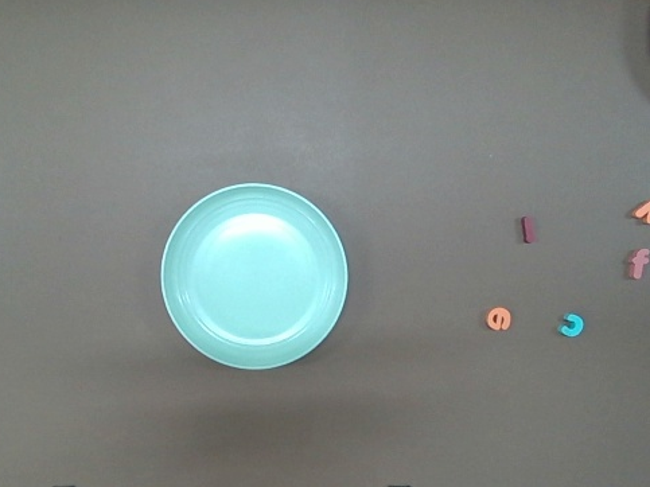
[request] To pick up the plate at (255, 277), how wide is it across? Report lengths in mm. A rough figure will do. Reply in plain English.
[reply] That'd be about 196 mm.
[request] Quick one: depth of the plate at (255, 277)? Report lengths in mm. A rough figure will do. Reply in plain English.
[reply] 575 mm from the camera.
